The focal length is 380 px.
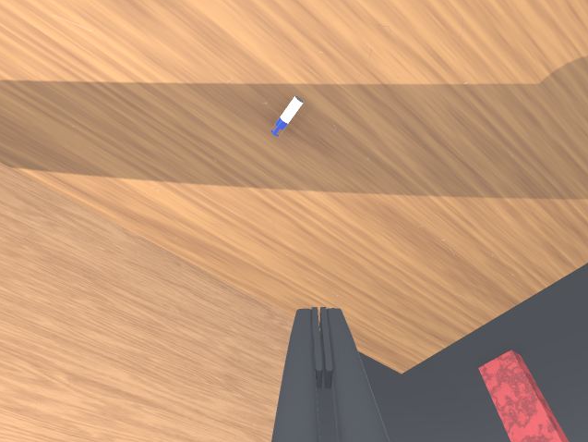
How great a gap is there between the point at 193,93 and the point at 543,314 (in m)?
2.217

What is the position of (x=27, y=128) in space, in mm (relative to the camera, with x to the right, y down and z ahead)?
(-280, -96, 399)

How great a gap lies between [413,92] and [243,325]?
64.6 cm

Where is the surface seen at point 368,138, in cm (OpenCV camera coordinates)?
(8.0, -8.9, 40.8)

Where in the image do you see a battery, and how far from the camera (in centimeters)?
(286, 116), 38.2 centimeters

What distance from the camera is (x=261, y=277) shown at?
528 millimetres

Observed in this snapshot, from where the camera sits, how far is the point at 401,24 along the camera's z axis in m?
0.344

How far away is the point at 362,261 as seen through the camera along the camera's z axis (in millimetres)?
511

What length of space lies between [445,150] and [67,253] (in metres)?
0.656

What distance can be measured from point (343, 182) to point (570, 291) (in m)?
1.991

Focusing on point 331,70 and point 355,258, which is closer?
point 331,70

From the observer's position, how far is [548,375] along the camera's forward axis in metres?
2.314

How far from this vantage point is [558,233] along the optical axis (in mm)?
486

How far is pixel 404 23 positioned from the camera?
13.51 inches

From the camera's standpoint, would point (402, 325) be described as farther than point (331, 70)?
Yes

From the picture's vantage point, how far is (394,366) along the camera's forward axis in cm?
65.5

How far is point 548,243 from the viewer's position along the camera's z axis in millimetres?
496
